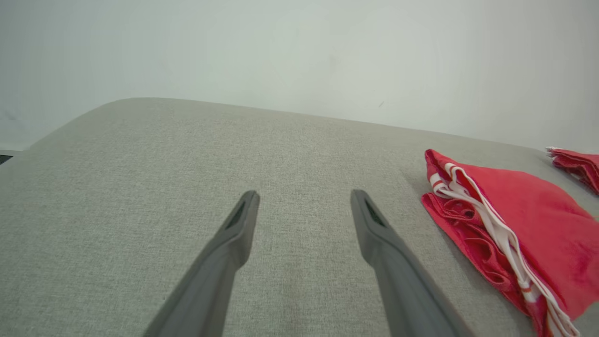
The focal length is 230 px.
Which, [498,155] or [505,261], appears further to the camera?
[498,155]

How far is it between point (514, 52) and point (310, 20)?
55.4 centimetres

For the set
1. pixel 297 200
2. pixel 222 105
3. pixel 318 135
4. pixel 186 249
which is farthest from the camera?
pixel 222 105

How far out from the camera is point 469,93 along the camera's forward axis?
2.096 ft

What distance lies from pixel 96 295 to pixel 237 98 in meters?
0.533

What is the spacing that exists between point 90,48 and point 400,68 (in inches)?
30.43

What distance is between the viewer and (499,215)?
219 mm

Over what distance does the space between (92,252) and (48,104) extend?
73.1 centimetres

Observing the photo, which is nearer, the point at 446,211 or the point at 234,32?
the point at 446,211

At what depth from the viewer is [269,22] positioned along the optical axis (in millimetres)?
522

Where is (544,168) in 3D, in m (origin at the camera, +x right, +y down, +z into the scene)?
(0.436, 0.013, 0.387)

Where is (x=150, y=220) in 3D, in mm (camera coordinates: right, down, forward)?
(-125, 50, 191)

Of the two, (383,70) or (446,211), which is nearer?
(446,211)

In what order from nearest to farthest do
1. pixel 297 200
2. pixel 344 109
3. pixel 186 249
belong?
1. pixel 186 249
2. pixel 297 200
3. pixel 344 109

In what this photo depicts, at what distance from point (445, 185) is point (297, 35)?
0.465 m

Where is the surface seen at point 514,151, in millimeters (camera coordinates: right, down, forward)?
(424, -19, 437)

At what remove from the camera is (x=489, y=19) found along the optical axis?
545 millimetres

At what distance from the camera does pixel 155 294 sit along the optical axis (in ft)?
0.489

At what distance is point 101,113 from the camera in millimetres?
355

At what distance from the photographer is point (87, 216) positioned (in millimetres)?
186

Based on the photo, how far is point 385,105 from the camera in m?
0.642

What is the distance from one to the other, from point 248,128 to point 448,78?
0.575 meters

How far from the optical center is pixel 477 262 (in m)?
0.199
